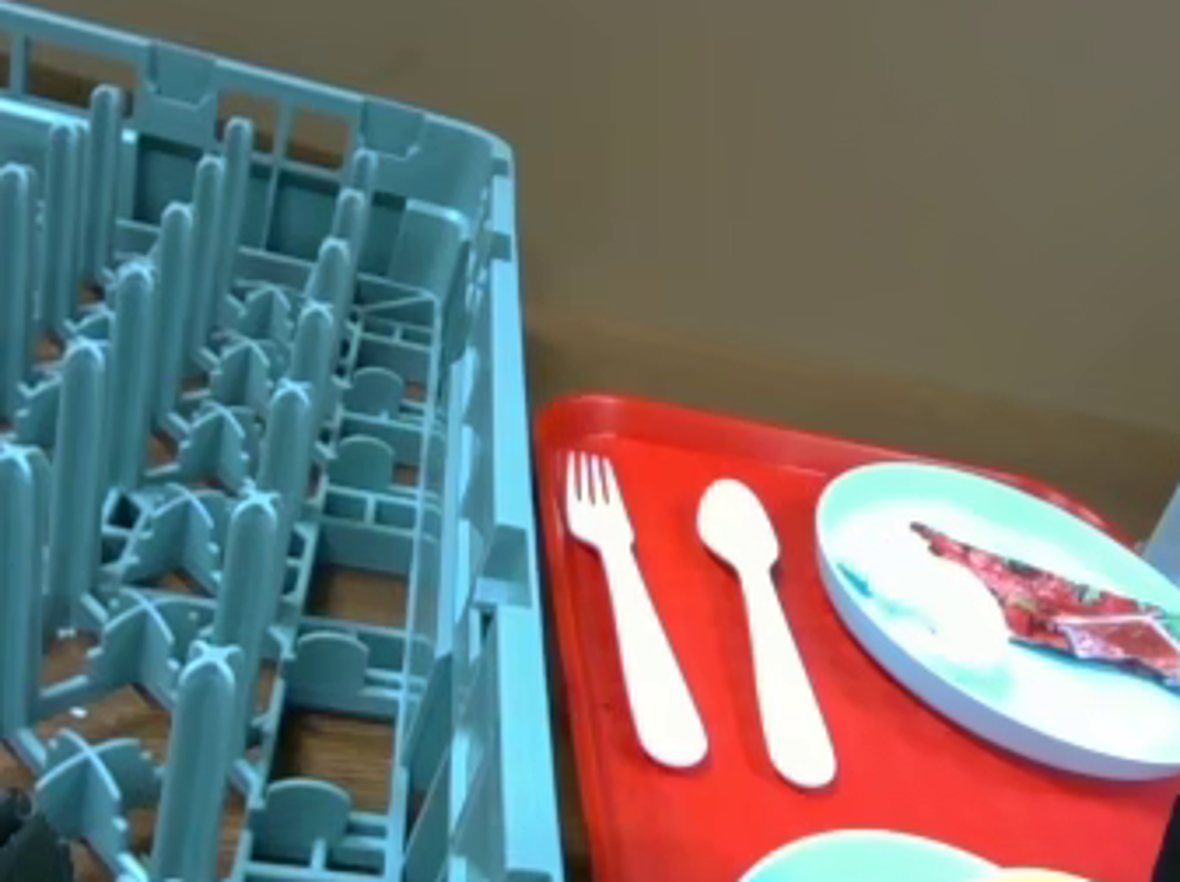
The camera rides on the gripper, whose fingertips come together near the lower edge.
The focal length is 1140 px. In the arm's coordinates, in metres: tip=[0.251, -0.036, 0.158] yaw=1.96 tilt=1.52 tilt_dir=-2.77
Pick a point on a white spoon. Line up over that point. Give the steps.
White spoon: at (730, 519)
Where the gripper would land: below the picture
Offset right in the picture: about 0.099 m
Offset up in the picture: about 0.323 m
Picture right, in the arm's axes = (cos(yaw), sin(yaw)) = (cos(1.96), sin(1.96)) = (-0.379, 0.925)
Picture up, in the arm's axes = (-sin(yaw), cos(yaw)) = (-0.925, -0.379)
Move = offset right * picture right + offset up * picture up = 0.099 * (-0.379, 0.925) + 0.323 * (-0.925, -0.379) = (-0.336, -0.031) m
New position = tip + move = (0.251, -0.036) + (-0.336, -0.031) = (-0.085, -0.067) m
Distance to move = sqrt((-0.336)^2 + (-0.031)^2) = 0.337 m
Lined up before moving (within 0.02 m)? 0.337 >= 0.02, so no
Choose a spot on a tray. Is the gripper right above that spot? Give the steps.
Tray: at (684, 827)
Where the gripper would land: below the picture
Offset right in the picture: about 0.074 m
Offset up in the picture: about 0.164 m
Picture right, in the arm's axes = (cos(yaw), sin(yaw)) = (cos(1.96), sin(1.96)) = (-0.379, 0.925)
Picture up, in the arm's axes = (-sin(yaw), cos(yaw)) = (-0.925, -0.379)
Move = offset right * picture right + offset up * picture up = 0.074 * (-0.379, 0.925) + 0.164 * (-0.925, -0.379) = (-0.180, 0.006) m
New position = tip + move = (0.251, -0.036) + (-0.180, 0.006) = (0.071, -0.030) m
Distance to move = sqrt((-0.180)^2 + 0.006^2) = 0.180 m
Lined up (within 0.02 m)? 0.180 >= 0.02, so no
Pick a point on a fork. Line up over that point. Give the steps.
Fork: at (667, 722)
Where the gripper would land: below the picture
Offset right in the picture: about 0.068 m
Offset up in the picture: about 0.199 m
Picture right, in the arm's axes = (cos(yaw), sin(yaw)) = (cos(1.96), sin(1.96)) = (-0.379, 0.925)
Picture up, in the arm's axes = (-sin(yaw), cos(yaw)) = (-0.925, -0.379)
Move = offset right * picture right + offset up * picture up = 0.068 * (-0.379, 0.925) + 0.199 * (-0.925, -0.379) = (-0.210, -0.013) m
New position = tip + move = (0.251, -0.036) + (-0.210, -0.013) = (0.041, -0.049) m
Distance to move = sqrt((-0.210)^2 + (-0.013)^2) = 0.210 m
Lined up before moving (within 0.02 m)? 0.210 >= 0.02, so no
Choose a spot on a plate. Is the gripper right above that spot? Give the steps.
Plate: at (1094, 722)
Where the gripper would land: below the picture
Offset right in the picture: about 0.239 m
Offset up in the picture: about 0.253 m
Picture right, in the arm's axes = (cos(yaw), sin(yaw)) = (cos(1.96), sin(1.96)) = (-0.379, 0.925)
Picture up, in the arm's axes = (-sin(yaw), cos(yaw)) = (-0.925, -0.379)
Move = offset right * picture right + offset up * picture up = 0.239 * (-0.379, 0.925) + 0.253 * (-0.925, -0.379) = (-0.325, 0.125) m
New position = tip + move = (0.251, -0.036) + (-0.325, 0.125) = (-0.074, 0.089) m
Distance to move = sqrt((-0.325)^2 + 0.125^2) = 0.348 m
Lined up (within 0.02 m)? 0.348 >= 0.02, so no
